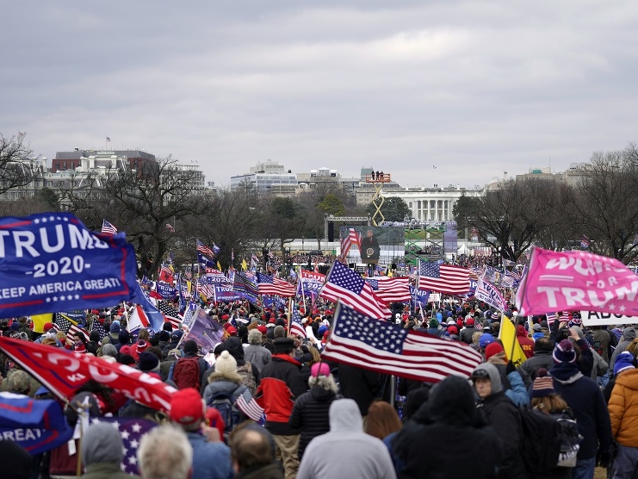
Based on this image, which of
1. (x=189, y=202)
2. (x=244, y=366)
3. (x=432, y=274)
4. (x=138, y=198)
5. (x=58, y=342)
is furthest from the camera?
(x=189, y=202)

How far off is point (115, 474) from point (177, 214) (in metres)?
50.1

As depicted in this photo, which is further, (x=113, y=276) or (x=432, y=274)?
(x=432, y=274)

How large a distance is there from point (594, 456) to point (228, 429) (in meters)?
3.31

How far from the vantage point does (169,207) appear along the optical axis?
183 feet

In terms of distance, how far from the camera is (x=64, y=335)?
51.4 ft

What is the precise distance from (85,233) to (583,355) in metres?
5.15

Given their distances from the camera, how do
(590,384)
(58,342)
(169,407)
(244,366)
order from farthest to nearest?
(58,342) → (244,366) → (590,384) → (169,407)

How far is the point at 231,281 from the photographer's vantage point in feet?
95.3

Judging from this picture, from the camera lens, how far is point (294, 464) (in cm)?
997

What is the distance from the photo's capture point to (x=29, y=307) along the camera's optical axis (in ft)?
27.0

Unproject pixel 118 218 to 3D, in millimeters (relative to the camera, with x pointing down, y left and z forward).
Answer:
(-1173, 11158, 57120)

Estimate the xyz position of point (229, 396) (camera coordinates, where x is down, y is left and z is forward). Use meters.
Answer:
(1.45, 0.83, 9.48)

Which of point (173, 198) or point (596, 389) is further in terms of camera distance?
point (173, 198)

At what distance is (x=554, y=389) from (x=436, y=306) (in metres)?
24.7

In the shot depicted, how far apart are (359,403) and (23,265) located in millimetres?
3223

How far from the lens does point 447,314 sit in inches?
977

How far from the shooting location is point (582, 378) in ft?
26.7

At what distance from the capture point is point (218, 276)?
28312 mm

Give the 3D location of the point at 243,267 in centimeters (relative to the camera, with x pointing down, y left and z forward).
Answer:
(139, 376, 5089)

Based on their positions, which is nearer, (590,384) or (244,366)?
(590,384)

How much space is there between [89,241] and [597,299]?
14.4 feet

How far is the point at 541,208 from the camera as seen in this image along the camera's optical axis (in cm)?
7402
